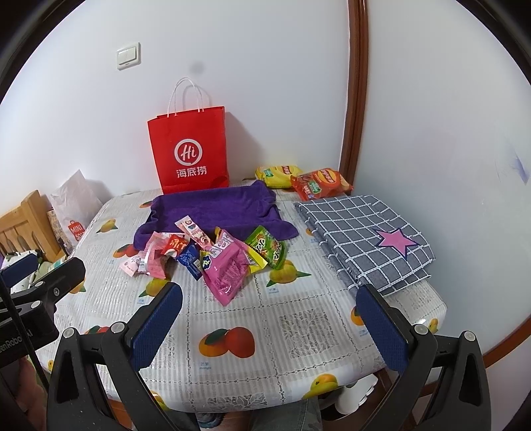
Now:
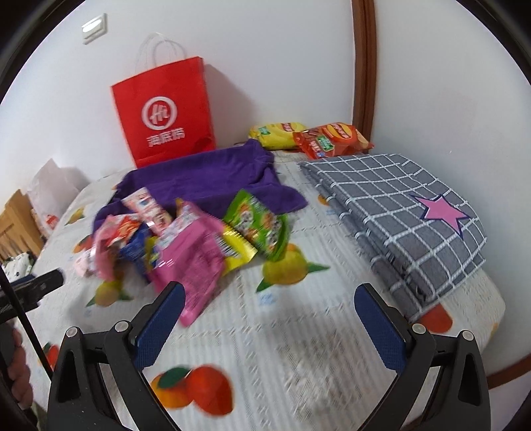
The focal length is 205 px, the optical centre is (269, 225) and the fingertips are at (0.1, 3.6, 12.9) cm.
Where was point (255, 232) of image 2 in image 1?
[266, 251]
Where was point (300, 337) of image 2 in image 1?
[292, 312]
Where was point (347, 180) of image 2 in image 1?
[327, 218]
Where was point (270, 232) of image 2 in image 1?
[275, 252]
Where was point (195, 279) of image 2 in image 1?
[231, 278]
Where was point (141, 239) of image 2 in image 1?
[192, 251]
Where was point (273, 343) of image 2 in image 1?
[277, 314]
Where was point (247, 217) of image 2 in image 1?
[261, 242]
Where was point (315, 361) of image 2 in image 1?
[301, 325]
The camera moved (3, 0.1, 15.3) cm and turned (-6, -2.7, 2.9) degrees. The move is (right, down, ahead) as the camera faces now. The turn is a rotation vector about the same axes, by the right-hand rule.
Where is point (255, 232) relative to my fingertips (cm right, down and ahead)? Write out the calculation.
Match in image 1: (266, 251)
Lens distortion: small
Corrected for the turn = (266, 251) rotated by (6, 2.7, -2.9) degrees = (276, 229)
Parallax in x = 276 - 255 = 21 px
Pixels from centre = 276 - 269 = 7 px
Depth = (focal length * move right - pixels from centre * move ahead) / parallax = (205 * 3 - 7 * 15.3) / 21 = (615 - 107.1) / 21 = 507.9 / 21 = 24.2 cm
Right of the camera = (x - centre x) * depth / focal length = (255 - 269) * 24.2 / 205 = -1.7 cm
Down from the camera = (y - centre y) * depth / focal length = (232 - 225) * 24.2 / 205 = 0.8 cm
From the fingertips = (right, down, depth) - fingertips = (-1.7, 0.8, 24.2) - (0.1, 3.6, 12.9) = (-1.8, -2.8, 11.3) cm
Would closing now pinch that exact spot? no
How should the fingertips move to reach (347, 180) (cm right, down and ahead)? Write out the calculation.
Match in image 1: (327, 218)
Lens distortion: too large to triangulate
Estimated depth ~ 31.7 cm
Right of the camera ~ 13.1 cm
Down from the camera ~ -7.6 cm
From the fingertips = (right, down, depth) - fingertips = (13.1, -7.6, 31.7) - (0.1, 3.6, 12.9) = (13.0, -11.2, 18.8) cm
Would closing now pinch that exact spot? no
